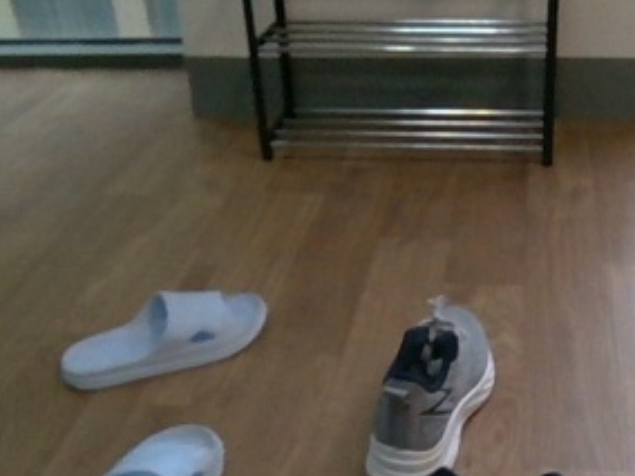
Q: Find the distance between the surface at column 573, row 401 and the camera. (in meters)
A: 0.90
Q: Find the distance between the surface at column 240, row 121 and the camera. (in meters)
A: 1.77
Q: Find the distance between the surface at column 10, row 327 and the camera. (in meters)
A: 1.14
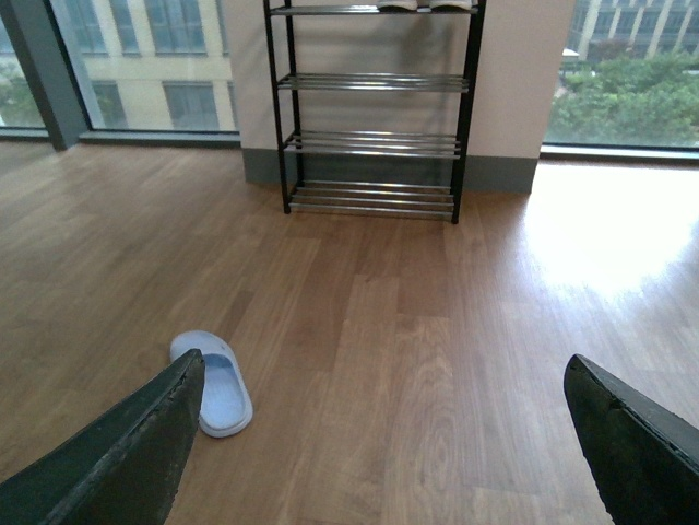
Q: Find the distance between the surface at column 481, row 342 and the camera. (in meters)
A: 0.86
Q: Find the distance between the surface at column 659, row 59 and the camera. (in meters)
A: 1.47
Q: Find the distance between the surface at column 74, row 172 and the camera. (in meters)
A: 1.66
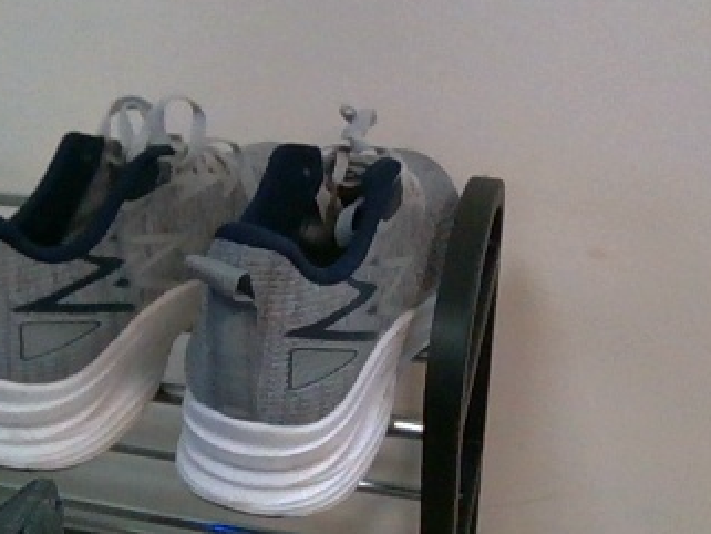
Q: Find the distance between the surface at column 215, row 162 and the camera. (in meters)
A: 0.43
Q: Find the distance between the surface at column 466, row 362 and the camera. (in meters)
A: 0.31
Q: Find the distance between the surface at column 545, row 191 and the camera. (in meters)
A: 0.55
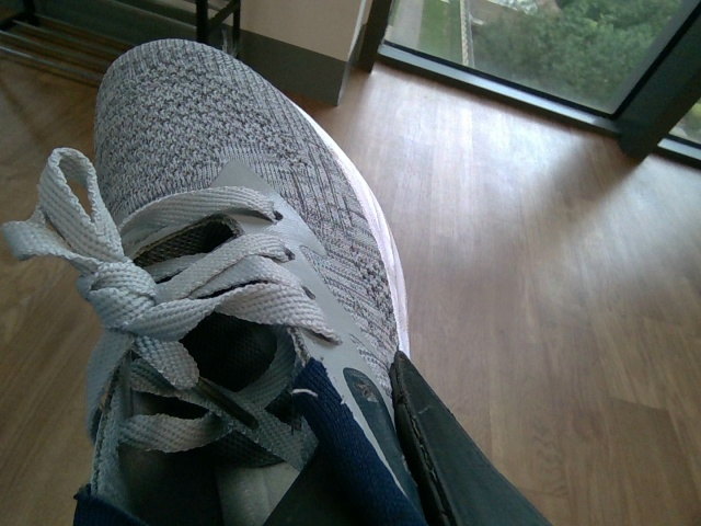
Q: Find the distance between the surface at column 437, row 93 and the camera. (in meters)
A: 1.29
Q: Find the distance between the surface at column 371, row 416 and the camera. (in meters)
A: 0.07
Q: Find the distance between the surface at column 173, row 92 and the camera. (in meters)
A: 0.14
